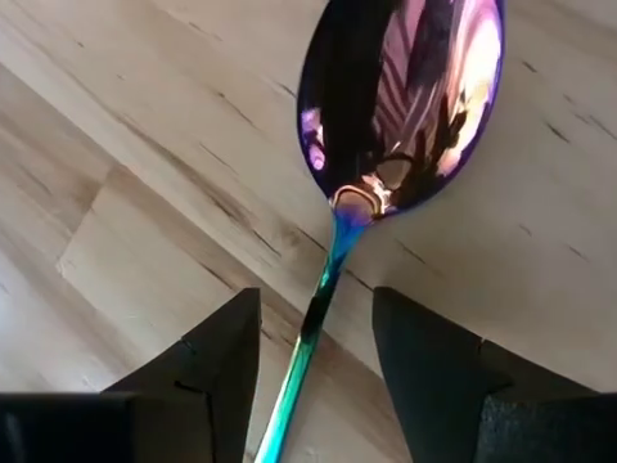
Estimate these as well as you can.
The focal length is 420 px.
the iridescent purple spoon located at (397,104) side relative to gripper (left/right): Right.
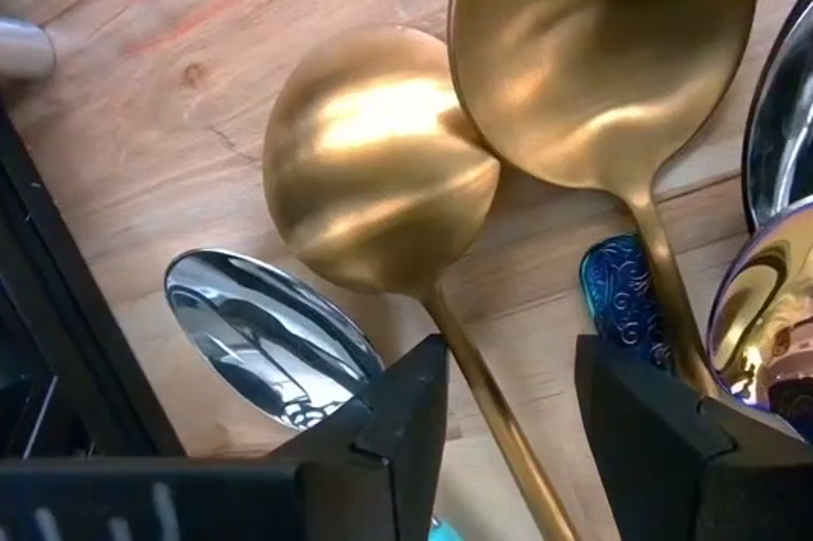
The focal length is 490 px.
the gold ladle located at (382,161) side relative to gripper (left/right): Left.
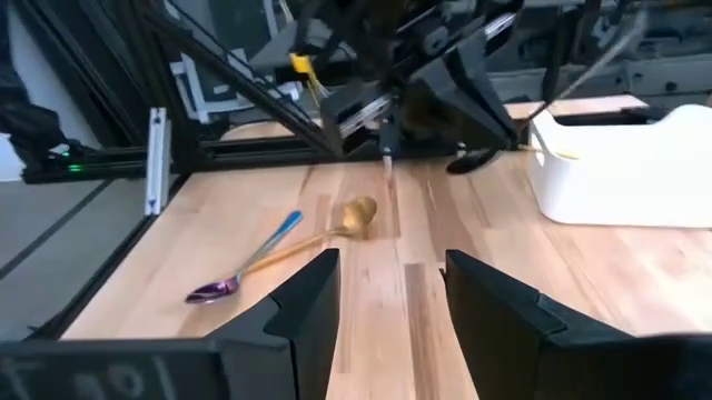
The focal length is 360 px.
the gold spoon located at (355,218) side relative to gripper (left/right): Left.
